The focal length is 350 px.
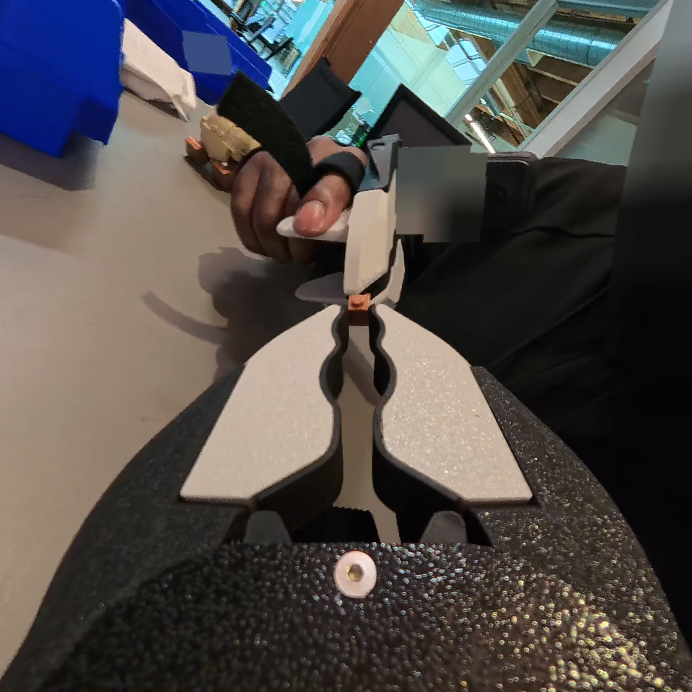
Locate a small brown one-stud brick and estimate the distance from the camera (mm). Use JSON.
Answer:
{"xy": [358, 313], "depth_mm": 135}

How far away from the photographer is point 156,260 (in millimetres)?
229

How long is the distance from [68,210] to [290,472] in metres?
0.231

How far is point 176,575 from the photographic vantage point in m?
0.051

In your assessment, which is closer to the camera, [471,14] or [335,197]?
[335,197]

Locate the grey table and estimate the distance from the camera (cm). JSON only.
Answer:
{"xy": [59, 305], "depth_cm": 16.6}

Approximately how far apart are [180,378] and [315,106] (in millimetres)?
1054

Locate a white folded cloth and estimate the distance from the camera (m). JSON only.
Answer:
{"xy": [157, 72], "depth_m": 0.382}

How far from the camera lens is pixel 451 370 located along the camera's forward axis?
92 mm

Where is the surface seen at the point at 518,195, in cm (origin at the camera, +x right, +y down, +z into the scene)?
(11.0, -9.6, 21.3)

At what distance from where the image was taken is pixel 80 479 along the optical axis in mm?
129

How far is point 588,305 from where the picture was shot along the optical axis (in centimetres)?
25.7

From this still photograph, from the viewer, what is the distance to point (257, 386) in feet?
0.292

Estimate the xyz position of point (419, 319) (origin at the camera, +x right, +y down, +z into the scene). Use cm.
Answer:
(8.1, -3.0, 37.0)

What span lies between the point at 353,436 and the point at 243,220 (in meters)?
0.162

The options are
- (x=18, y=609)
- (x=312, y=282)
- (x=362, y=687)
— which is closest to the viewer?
(x=362, y=687)

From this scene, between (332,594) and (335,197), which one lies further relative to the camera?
(335,197)

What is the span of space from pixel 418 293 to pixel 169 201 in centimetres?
25.3

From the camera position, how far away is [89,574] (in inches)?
2.17

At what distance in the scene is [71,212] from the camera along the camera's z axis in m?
0.209
